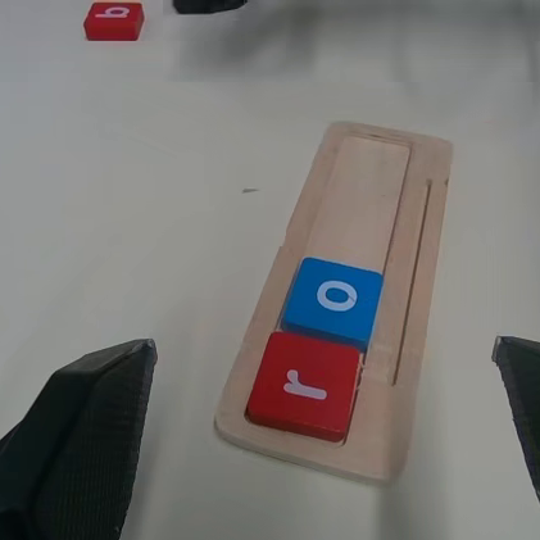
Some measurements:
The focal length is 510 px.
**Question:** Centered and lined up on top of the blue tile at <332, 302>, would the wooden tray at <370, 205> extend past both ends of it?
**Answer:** yes

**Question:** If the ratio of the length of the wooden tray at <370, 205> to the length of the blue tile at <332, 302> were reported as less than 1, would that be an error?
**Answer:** yes

